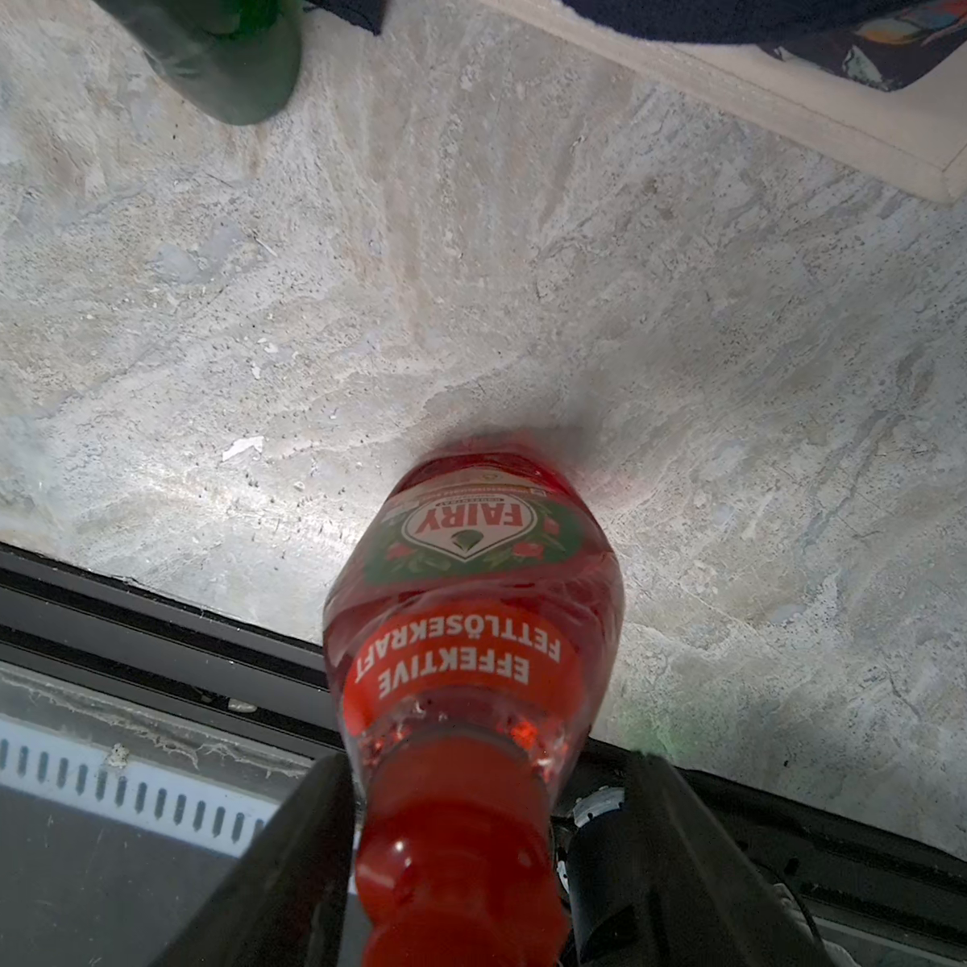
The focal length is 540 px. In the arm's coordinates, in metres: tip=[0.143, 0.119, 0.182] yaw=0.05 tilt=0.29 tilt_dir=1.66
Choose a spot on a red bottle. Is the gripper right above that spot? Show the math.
Red bottle: at (445, 716)
Where the gripper would land: (482, 788)
Gap right in the picture ≈ -0.008 m
Gap up in the picture ≈ 0.005 m
Picture right, in the arm's axes = (cos(yaw), sin(yaw)) = (cos(0.05), sin(0.05)) = (0.999, 0.050)
Picture up, in the arm's axes = (-sin(yaw), cos(yaw)) = (-0.050, 0.999)
Move = gap right × picture right + gap up × picture up = -0.008 × (0.999, 0.050) + 0.005 × (-0.050, 0.999) = (-0.008, 0.005) m
Target = tip + move = (0.143, 0.119) + (-0.008, 0.005) = (0.135, 0.124) m
Distance to move = √((-0.008)² + 0.005²) = 0.009 m
Lined up (within 0.02 m)? 0.009 < 0.02, so yes
